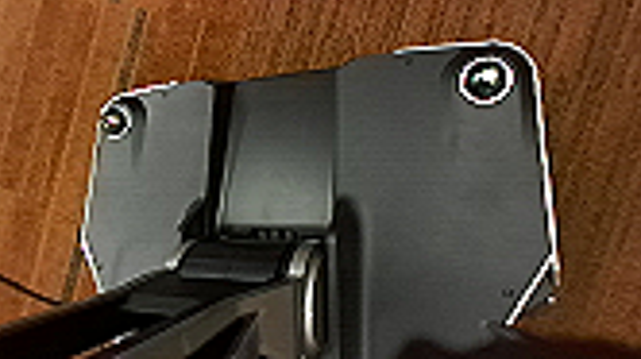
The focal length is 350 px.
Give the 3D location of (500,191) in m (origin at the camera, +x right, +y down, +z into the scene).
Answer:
(0.193, 0.012, 0.375)

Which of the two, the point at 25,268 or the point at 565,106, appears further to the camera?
the point at 25,268

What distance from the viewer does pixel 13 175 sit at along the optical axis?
3.303 feet

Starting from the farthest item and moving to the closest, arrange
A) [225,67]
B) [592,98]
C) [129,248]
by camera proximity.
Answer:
[225,67] > [592,98] > [129,248]

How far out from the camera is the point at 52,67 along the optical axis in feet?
3.178

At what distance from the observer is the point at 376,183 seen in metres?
0.404

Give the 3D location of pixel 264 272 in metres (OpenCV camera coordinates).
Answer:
(-0.058, 0.096, 0.361)

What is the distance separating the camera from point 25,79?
100.1 centimetres

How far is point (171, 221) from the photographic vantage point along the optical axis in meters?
0.497

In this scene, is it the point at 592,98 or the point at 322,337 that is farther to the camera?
the point at 592,98

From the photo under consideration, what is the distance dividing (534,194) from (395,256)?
15.9 centimetres

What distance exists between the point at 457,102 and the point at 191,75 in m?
0.661

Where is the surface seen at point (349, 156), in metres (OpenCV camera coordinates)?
(0.035, -0.028, 0.418)

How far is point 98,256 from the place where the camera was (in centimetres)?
52.9

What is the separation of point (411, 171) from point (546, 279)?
0.571ft

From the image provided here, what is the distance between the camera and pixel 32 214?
979mm

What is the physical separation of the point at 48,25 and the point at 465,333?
1250 mm

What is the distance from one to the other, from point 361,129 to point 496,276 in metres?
0.217

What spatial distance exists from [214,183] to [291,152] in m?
0.120

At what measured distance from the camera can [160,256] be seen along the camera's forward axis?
19.38 inches

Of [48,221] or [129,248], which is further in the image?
[48,221]

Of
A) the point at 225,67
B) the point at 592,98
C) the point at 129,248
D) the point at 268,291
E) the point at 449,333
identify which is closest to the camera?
the point at 268,291

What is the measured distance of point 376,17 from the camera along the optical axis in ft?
2.298
